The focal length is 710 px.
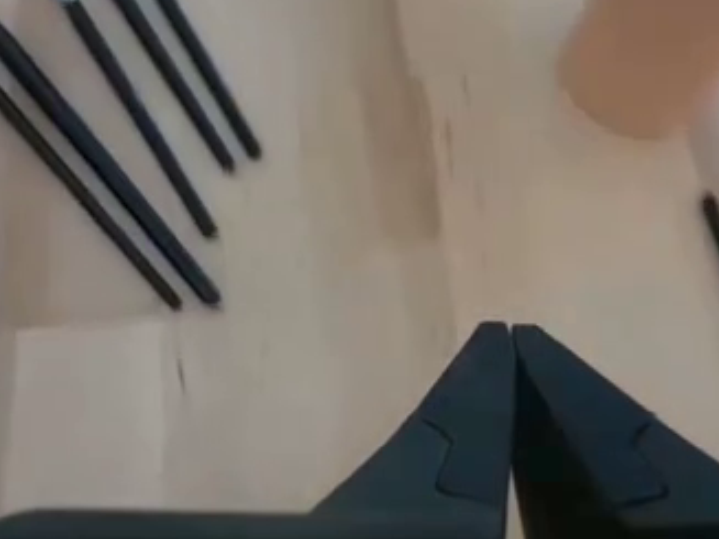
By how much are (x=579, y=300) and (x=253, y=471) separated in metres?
0.122

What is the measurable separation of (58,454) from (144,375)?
31 mm

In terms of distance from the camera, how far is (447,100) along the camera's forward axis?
0.274 m

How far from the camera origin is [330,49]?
0.278 metres

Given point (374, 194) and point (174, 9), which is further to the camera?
point (174, 9)

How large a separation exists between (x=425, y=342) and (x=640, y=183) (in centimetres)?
11.1

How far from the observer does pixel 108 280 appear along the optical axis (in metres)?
0.232

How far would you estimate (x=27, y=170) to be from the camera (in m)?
0.245

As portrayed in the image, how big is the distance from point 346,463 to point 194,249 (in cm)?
8.4

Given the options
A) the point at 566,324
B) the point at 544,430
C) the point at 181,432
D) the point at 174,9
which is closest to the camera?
the point at 544,430

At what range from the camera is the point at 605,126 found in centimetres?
27.7

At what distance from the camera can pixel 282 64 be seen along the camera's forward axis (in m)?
0.273

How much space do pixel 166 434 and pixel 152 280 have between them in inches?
1.89

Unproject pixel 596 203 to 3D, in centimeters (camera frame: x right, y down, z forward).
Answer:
(9.0, -2.5, 26.2)

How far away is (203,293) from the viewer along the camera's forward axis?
0.230 m

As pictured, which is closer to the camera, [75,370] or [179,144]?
[75,370]

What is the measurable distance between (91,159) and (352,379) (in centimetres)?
11.2

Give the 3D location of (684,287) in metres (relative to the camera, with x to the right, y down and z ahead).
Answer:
(0.120, 0.006, 0.250)

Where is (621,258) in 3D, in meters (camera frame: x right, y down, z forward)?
(0.096, -0.004, 0.253)

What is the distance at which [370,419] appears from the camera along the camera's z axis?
220 mm

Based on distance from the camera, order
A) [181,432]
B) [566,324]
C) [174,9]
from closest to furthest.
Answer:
[181,432], [566,324], [174,9]

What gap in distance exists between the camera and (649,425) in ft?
0.231
